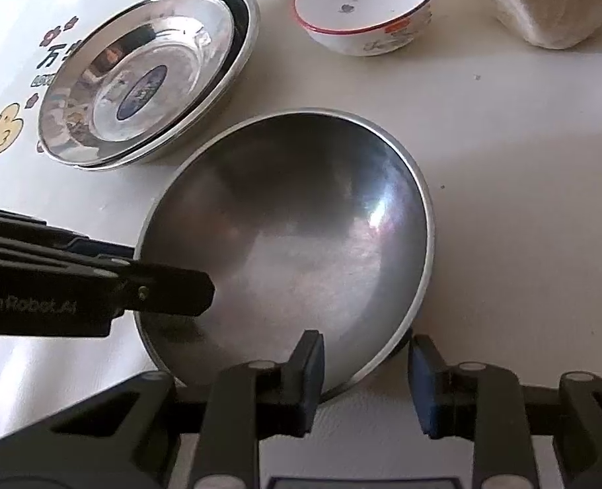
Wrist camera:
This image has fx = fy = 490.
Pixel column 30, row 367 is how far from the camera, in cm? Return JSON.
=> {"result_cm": 27.4}
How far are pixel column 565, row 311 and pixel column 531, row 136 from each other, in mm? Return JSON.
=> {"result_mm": 91}
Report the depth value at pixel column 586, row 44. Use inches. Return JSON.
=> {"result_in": 8.9}
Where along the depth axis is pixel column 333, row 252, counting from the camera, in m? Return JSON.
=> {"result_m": 0.187}
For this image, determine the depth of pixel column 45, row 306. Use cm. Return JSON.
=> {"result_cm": 11.8}
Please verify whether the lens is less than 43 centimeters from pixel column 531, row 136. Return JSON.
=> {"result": true}
